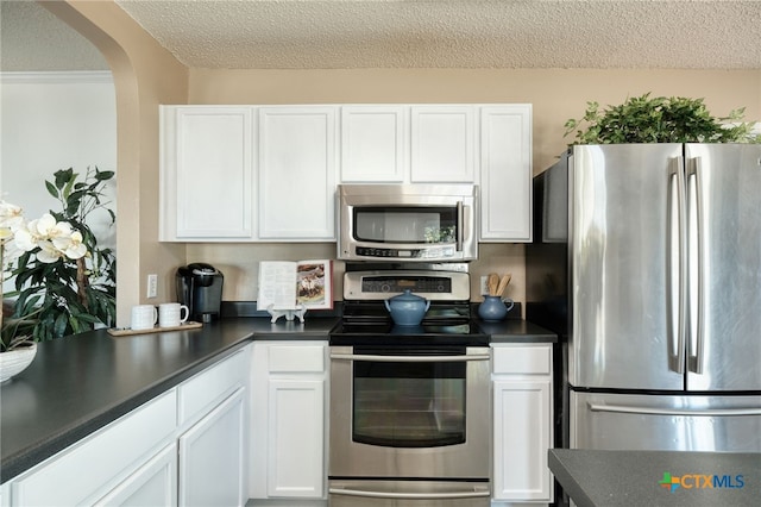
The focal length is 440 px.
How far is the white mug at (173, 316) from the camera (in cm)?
218.8
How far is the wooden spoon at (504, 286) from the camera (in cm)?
259.4
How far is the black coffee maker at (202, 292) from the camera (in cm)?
249.2
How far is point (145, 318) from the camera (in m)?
2.098
